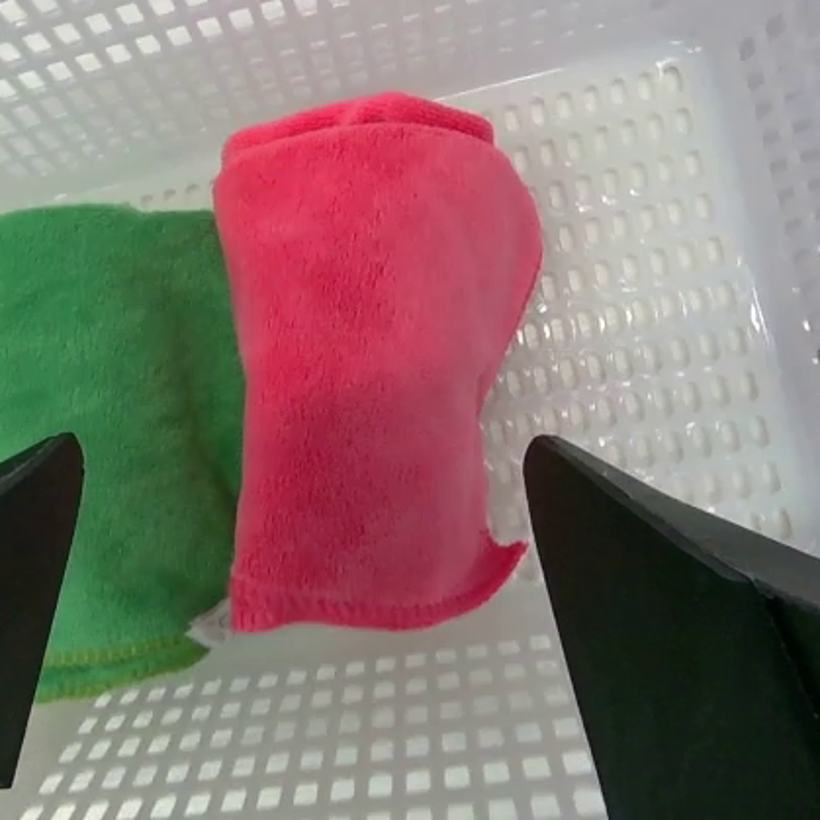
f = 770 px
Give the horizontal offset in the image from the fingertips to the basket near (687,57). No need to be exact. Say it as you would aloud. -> Right by five inches
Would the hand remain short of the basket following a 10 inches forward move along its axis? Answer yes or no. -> No
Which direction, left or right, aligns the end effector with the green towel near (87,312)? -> Left
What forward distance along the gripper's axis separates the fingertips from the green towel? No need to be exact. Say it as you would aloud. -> Three inches
